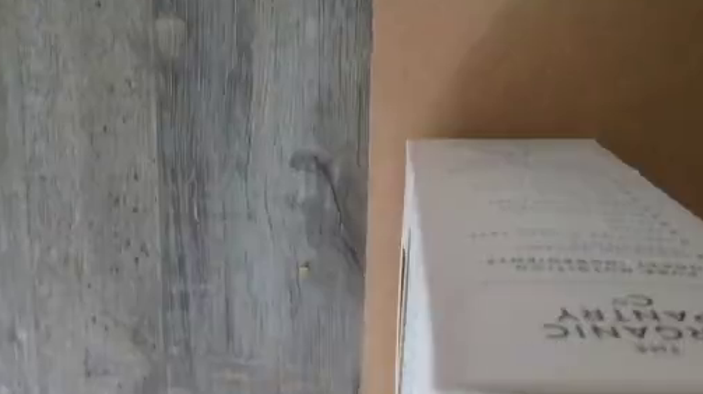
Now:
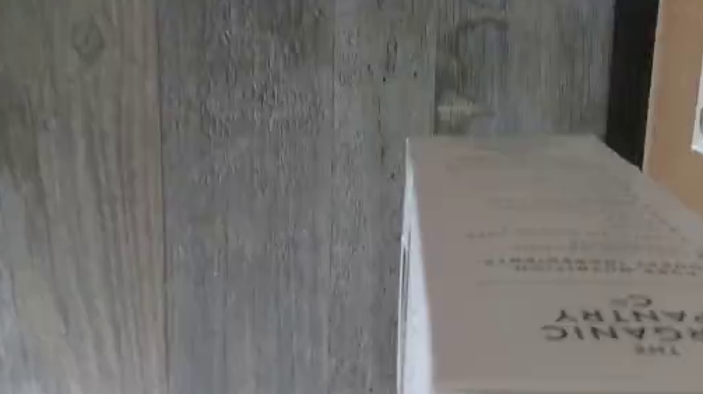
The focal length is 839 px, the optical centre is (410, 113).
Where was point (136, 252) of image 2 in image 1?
out of view
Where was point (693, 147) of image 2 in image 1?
out of view
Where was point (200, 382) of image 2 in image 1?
out of view
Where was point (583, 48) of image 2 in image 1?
out of view
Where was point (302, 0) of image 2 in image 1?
out of view
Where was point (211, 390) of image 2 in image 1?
out of view
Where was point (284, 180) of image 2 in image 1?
out of view
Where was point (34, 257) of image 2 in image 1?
out of view
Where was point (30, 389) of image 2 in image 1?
out of view
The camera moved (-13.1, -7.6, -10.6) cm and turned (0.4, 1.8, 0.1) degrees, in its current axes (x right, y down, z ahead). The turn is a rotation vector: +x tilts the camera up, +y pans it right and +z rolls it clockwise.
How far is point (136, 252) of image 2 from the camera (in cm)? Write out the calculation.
Match in image 1: out of view, so can't triangulate
Estimated depth ≈ 44.8 cm
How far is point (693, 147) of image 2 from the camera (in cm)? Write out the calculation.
Match in image 1: out of view, so can't triangulate
Estimated depth ≈ 39.0 cm
